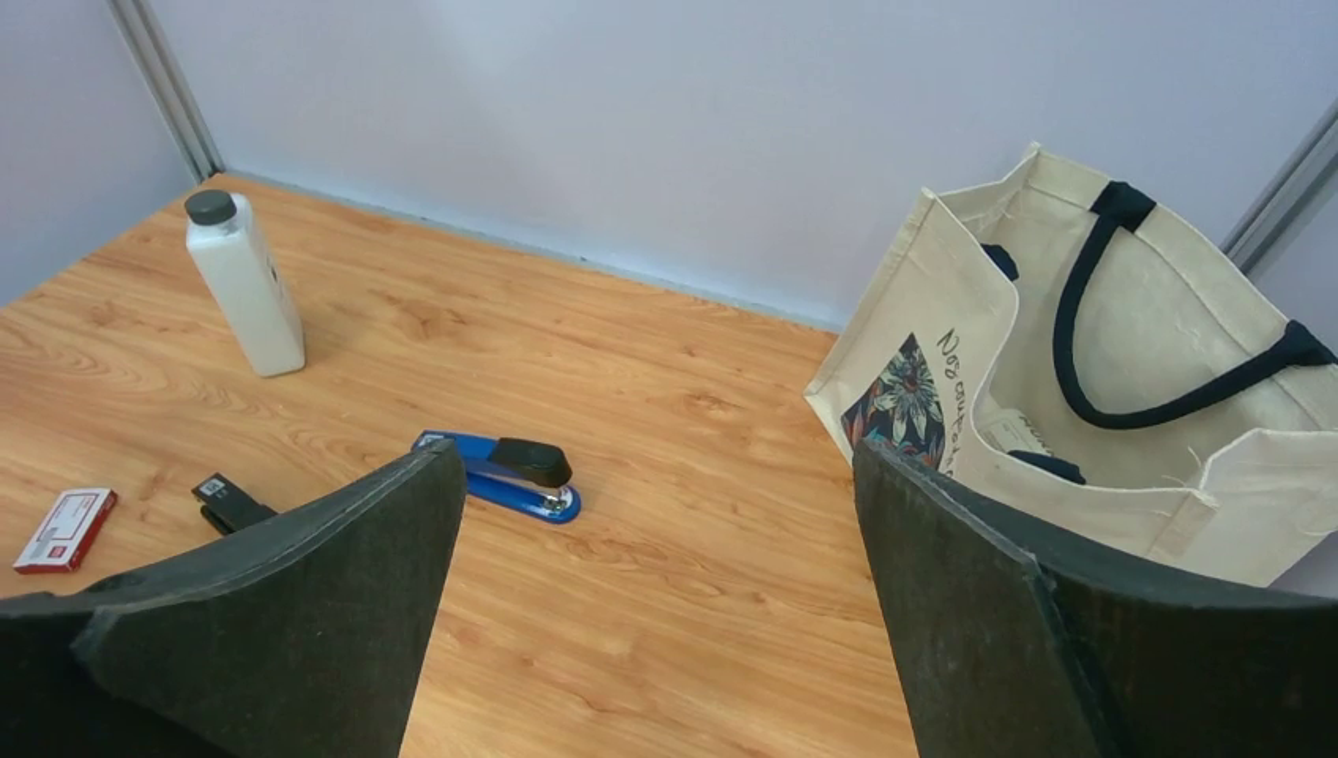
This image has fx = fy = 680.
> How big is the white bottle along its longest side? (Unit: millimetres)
approx. 181 millimeters
